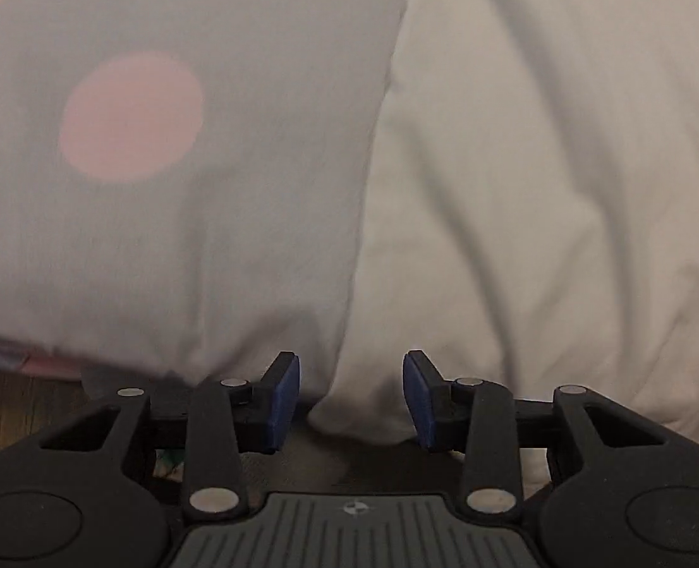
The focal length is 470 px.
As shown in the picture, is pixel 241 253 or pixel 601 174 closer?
pixel 241 253

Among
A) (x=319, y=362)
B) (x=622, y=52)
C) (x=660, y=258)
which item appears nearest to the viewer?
(x=319, y=362)

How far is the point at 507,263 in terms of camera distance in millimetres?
195

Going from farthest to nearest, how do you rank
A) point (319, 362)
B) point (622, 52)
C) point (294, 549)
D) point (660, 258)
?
point (622, 52) > point (660, 258) > point (319, 362) > point (294, 549)

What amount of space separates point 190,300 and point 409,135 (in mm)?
117

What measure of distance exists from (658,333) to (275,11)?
25.5cm

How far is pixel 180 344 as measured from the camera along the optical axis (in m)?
0.18

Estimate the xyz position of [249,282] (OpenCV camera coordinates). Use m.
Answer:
(-0.039, -0.001, 0.182)

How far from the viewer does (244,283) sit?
0.18 meters

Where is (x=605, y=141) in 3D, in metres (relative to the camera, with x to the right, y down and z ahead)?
(0.136, -0.074, 0.216)

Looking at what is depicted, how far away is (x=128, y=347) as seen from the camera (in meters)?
0.18

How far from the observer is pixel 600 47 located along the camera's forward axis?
0.23 meters

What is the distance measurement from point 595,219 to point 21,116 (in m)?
0.29

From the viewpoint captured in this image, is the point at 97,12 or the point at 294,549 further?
the point at 97,12

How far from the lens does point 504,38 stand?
22.4 centimetres

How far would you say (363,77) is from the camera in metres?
0.21

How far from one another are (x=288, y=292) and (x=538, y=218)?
0.12m

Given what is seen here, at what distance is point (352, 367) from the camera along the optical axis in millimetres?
179

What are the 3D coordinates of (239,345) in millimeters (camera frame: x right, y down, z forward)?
(-43, 24, 179)

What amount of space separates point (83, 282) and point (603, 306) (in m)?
0.23

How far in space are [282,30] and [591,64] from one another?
177 mm

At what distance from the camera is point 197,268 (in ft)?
0.60

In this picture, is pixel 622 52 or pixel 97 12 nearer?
pixel 97 12
